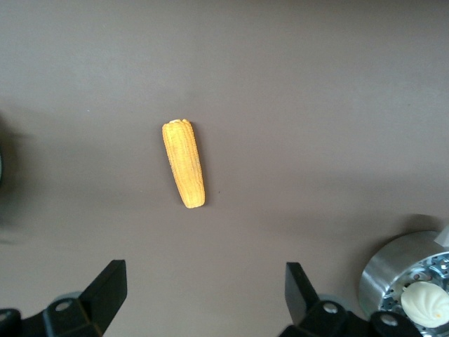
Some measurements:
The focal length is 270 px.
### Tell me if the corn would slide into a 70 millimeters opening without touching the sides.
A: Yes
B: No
A

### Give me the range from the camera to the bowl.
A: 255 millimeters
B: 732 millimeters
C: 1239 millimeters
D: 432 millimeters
D

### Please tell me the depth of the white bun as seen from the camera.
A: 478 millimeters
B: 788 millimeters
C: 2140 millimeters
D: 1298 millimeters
A

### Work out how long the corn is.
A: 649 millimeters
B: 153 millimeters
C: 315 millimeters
B

